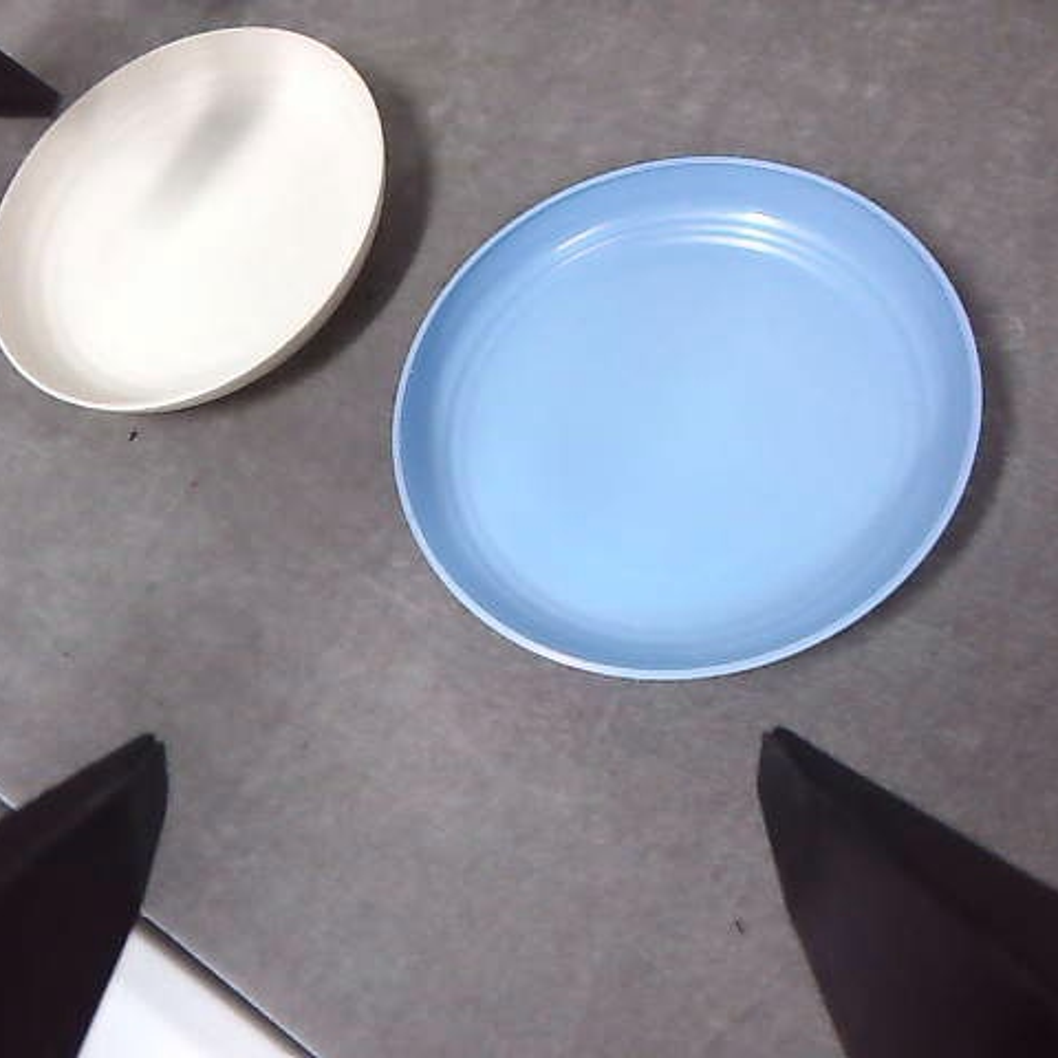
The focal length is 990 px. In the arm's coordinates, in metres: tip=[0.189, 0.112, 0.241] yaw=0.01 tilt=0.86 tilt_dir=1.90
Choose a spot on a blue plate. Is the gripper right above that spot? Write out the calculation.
Blue plate: at (691, 419)
Spot straight below the gripper: (693, 900)
Offset right in the picture ≈ 0.015 m
Offset up in the picture ≈ 0.164 m
Picture right, in the arm's axes = (cos(yaw), sin(yaw)) = (cos(0.01), sin(0.01)) = (1.000, 0.010)
Picture up, in the arm's axes = (-sin(yaw), cos(yaw)) = (-0.010, 1.000)
Move = offset right × picture right + offset up × picture up = 0.015 × (1.000, 0.010) + 0.164 × (-0.010, 1.000) = (0.013, 0.164) m
Goal = tip + move = (0.189, 0.112) + (0.013, 0.164) = (0.202, 0.276) m
Length of the move = √(0.013² + 0.164²) = 0.165 m
Lined up (within 0.02 m)? 0.165 ≥ 0.02, so no
